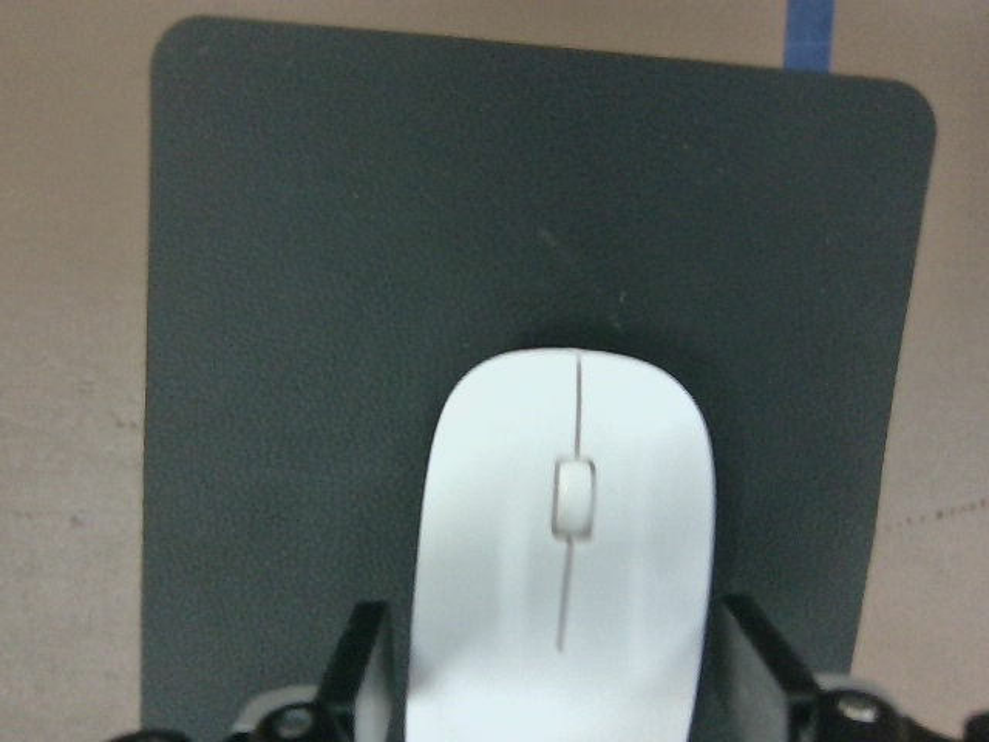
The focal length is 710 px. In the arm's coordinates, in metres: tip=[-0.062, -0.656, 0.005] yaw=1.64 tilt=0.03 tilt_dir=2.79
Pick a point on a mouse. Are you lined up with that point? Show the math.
Mouse: at (567, 524)
Where the gripper would land: (552, 634)
Gap right in the picture ≈ 0.001 m
Gap up in the picture ≈ 0.032 m
Picture right, in the arm's axes = (cos(yaw), sin(yaw)) = (cos(1.64), sin(1.64)) = (-0.069, 0.998)
Picture up, in the arm's axes = (-sin(yaw), cos(yaw)) = (-0.998, -0.069)
Move = gap right · picture right + gap up · picture up = 0.001 · (-0.069, 0.998) + 0.032 · (-0.998, -0.069) = (-0.032, -0.001) m
Goal = tip + move = (-0.062, -0.656) + (-0.032, -0.001) = (-0.094, -0.657) m
Length of the move = √((-0.032)² + (-0.001)²) = 0.032 m
Lined up (within 0.02 m)? 0.032 ≥ 0.02, so no
